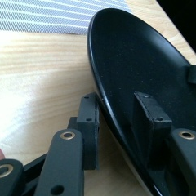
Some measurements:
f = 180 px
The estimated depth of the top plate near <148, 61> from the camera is 8.2 in.
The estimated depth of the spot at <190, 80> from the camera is 8.6 in.
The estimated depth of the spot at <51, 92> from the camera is 6.1 in.
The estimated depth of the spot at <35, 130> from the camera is 5.2 in.
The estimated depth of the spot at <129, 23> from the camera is 7.9 in.
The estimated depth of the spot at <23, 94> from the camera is 5.5 in.
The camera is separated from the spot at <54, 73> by 6.6 in.
